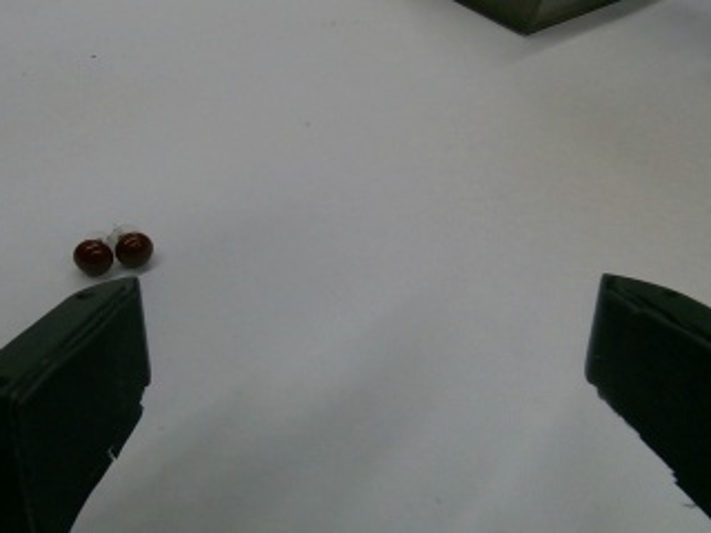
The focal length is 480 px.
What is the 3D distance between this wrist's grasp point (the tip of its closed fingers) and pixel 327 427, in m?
0.04

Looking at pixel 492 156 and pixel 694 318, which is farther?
pixel 492 156

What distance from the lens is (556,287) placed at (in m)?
0.18

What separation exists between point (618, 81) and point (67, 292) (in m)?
0.33

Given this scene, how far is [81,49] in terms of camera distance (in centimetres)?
22.8

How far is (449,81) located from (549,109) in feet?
0.18

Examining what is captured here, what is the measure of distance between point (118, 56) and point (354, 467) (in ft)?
0.73

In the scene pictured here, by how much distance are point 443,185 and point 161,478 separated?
0.15 meters

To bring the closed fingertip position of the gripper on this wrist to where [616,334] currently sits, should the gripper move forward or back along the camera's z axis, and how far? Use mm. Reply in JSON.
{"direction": "back", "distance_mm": 32}

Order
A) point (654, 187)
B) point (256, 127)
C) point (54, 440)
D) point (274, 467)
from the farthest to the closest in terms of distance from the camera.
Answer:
1. point (654, 187)
2. point (256, 127)
3. point (274, 467)
4. point (54, 440)

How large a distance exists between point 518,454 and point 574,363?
0.04 metres

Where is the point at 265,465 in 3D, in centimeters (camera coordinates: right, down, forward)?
(-2.3, 5.1, 12.1)

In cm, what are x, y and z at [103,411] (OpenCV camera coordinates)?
(-3.8, 2.2, 7.0)

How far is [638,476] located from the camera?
140mm

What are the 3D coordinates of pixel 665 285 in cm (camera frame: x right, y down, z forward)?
(11.8, 0.7, 19.4)

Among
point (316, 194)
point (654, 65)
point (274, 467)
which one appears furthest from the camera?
point (654, 65)

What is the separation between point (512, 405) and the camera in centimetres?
14.6

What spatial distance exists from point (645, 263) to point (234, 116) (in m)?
0.18

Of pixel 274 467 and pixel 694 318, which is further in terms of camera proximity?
pixel 274 467

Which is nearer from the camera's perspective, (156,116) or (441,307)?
(441,307)

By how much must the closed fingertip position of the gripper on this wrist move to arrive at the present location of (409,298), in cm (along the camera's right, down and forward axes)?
(1.8, 0.3, 5.2)

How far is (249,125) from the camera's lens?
0.21 m

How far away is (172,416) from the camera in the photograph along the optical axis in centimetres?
12.4

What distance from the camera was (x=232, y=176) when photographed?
0.19 m

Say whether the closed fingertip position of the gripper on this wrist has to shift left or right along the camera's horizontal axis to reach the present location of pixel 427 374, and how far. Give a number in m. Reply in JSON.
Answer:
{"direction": "right", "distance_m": 0.021}

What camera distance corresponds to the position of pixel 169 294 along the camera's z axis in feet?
0.48

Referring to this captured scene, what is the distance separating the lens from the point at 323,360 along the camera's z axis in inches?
5.65
